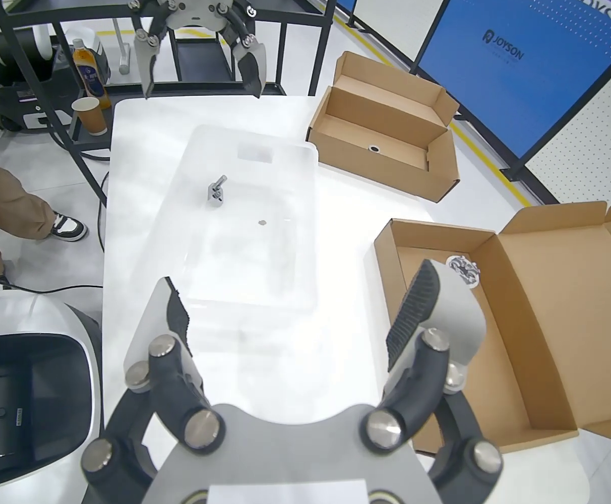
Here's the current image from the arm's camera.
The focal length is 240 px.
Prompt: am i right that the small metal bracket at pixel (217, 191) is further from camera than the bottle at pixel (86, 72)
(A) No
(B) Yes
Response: A

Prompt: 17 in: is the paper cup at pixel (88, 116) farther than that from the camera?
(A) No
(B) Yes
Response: B

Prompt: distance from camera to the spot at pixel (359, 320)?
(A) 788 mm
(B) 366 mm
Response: B

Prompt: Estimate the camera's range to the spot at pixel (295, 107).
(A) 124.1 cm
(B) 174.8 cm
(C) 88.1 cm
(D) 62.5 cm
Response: D

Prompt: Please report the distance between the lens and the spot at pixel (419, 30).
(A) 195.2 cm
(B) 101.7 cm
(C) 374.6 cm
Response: A

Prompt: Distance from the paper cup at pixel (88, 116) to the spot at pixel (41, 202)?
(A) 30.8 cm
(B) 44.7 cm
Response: B

